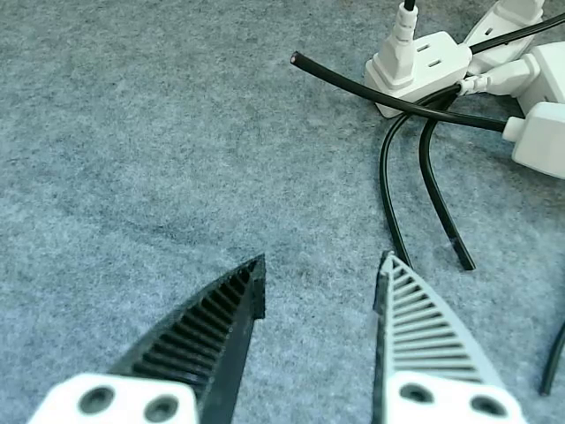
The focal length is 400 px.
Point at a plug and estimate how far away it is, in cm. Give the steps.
Location: (536, 134)
Endpoints: (533, 107), (533, 169)
Apparent size = 169 - 107 = 62 px
Physical size ~ 2.9 cm
Depth = focal length * physical size / apparent size = 400 * 2.9 / 62 = 18.7 cm
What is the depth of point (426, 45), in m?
0.213
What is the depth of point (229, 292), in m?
0.113
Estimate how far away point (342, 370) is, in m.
0.166
